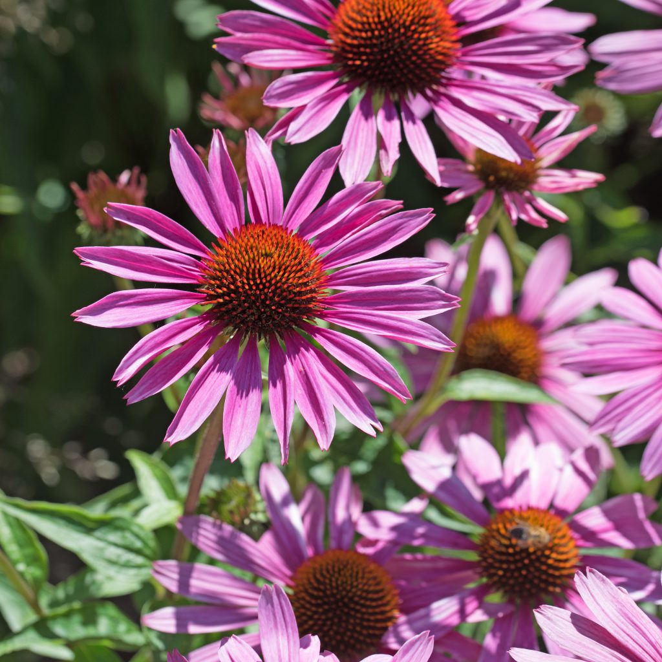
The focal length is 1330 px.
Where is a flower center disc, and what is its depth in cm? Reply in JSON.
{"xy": [264, 280], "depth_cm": 34.0}
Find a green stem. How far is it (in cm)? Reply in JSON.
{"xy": [458, 324], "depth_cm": 40.4}
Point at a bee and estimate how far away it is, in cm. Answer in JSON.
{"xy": [529, 535], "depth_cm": 36.5}
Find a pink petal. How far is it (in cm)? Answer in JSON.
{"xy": [136, 308], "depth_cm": 32.6}
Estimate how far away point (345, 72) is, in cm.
38.0
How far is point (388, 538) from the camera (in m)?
0.371
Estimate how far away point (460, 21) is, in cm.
39.9
